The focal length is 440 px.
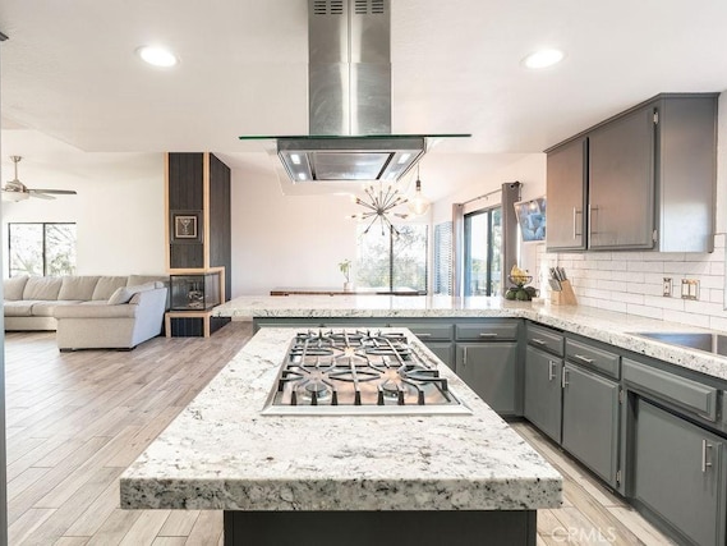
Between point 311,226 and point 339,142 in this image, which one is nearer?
point 339,142

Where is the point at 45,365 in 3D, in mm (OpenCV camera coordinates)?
(-3702, 1071, 5024)

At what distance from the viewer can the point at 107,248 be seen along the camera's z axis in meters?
8.24

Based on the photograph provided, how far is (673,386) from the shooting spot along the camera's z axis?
1.84m

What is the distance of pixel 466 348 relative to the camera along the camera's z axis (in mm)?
3105

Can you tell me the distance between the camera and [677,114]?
238cm

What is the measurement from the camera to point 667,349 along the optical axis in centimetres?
186

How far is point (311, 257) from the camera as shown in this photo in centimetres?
892

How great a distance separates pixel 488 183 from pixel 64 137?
4768mm

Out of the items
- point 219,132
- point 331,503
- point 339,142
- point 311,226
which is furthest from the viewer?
point 311,226

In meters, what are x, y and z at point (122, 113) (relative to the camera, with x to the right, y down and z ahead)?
(-1.49, -0.98, 2.67)

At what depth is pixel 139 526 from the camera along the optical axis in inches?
80.5

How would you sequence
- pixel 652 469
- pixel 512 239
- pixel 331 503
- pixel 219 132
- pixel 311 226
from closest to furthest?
pixel 331 503 < pixel 652 469 < pixel 219 132 < pixel 512 239 < pixel 311 226

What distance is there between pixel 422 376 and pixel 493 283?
5.04 metres

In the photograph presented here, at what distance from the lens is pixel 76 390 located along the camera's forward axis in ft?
13.5

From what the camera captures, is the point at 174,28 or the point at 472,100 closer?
the point at 174,28

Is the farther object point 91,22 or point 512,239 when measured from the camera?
point 512,239

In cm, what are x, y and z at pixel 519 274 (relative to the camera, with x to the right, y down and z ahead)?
(130, 1, 371)

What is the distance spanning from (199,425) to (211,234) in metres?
6.54

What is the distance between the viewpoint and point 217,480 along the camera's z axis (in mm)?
728

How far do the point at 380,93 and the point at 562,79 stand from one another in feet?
3.91

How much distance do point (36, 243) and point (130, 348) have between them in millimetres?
4500

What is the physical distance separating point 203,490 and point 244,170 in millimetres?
8608
